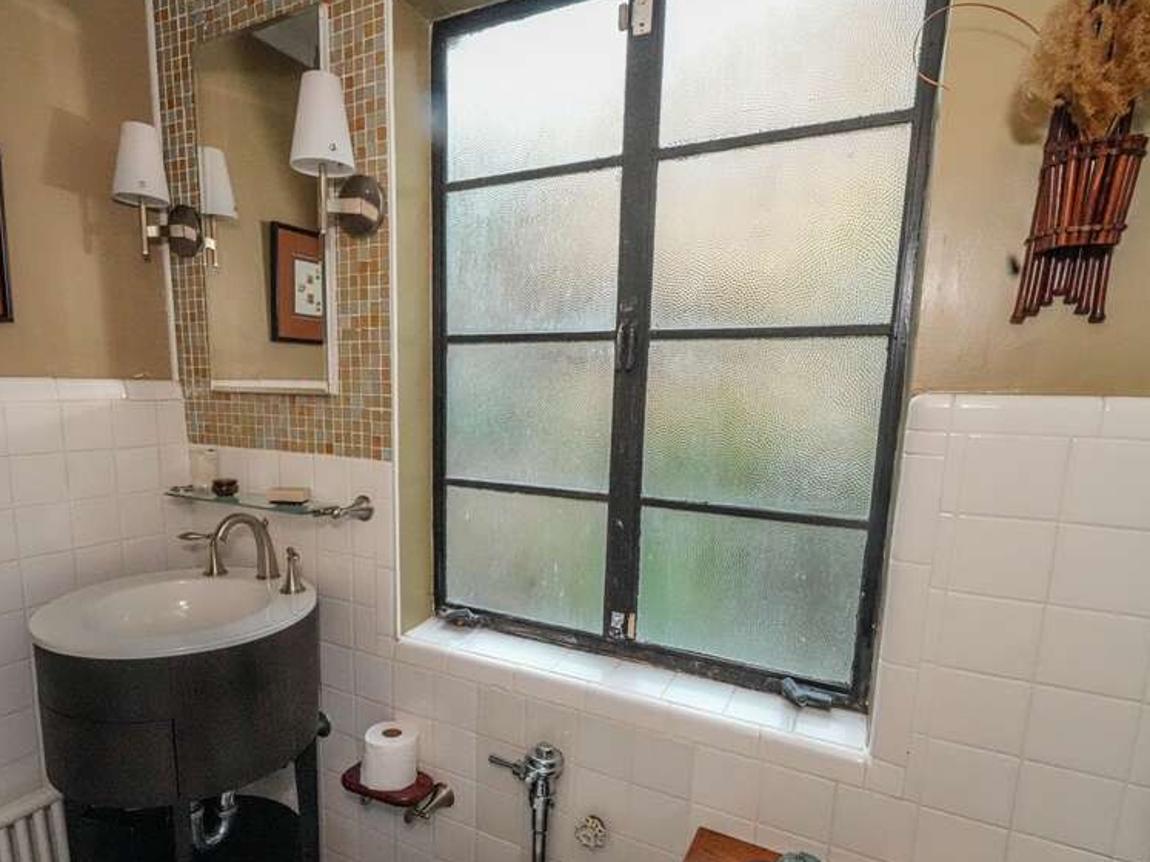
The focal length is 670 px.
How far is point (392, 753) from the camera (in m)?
1.341
